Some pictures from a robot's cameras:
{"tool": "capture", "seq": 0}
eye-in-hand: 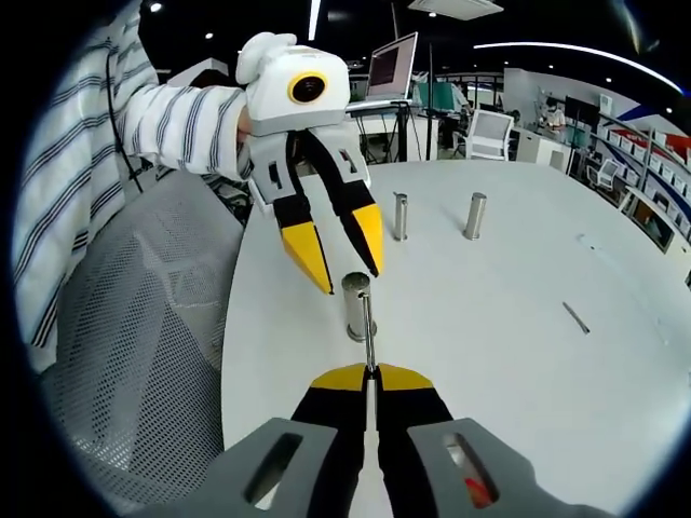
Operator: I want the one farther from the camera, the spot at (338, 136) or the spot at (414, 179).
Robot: the spot at (414, 179)
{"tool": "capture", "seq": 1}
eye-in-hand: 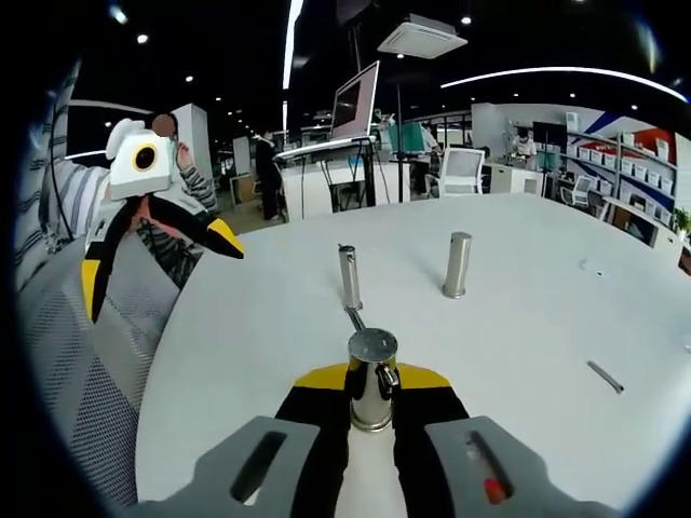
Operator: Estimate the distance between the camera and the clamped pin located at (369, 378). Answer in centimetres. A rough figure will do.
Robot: 8 centimeters
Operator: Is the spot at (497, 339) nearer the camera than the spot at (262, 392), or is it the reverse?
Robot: the spot at (262, 392)
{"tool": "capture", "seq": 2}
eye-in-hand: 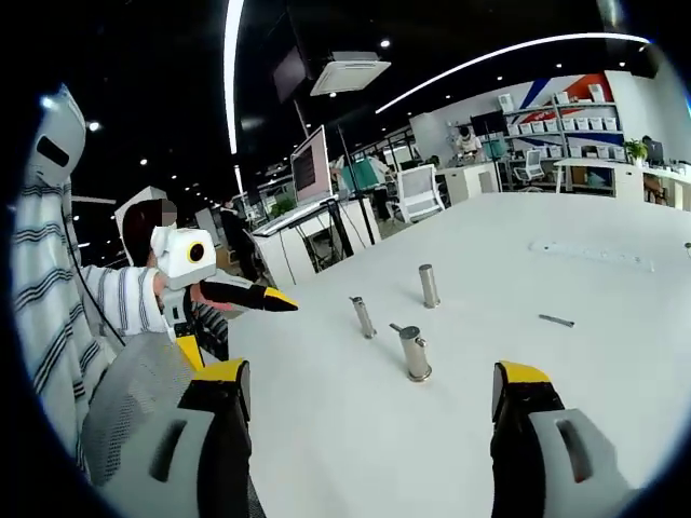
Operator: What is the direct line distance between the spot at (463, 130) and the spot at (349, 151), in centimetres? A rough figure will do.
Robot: 422 centimeters
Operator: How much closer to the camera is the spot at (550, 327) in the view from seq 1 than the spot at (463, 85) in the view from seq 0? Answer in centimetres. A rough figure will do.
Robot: 356 centimeters
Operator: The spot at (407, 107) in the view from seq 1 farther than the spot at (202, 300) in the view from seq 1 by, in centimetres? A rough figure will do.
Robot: 126 centimeters
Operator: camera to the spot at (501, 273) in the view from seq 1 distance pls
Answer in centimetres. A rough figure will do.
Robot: 25 centimeters
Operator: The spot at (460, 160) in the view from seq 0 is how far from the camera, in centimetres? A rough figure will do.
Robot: 61 centimeters
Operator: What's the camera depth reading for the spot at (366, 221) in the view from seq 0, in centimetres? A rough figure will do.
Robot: 15 centimeters
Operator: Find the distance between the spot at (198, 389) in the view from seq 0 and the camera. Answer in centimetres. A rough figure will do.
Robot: 16 centimeters
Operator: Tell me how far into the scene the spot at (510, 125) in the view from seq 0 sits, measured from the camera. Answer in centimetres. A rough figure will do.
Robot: 157 centimeters
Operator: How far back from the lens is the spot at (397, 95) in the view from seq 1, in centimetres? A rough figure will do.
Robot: 142 centimeters
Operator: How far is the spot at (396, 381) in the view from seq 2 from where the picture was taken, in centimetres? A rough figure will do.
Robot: 22 centimeters
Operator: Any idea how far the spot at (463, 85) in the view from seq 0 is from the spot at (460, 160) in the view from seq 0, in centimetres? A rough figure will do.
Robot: 535 centimeters
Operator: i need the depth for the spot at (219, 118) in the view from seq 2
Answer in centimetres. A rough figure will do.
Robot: 250 centimeters
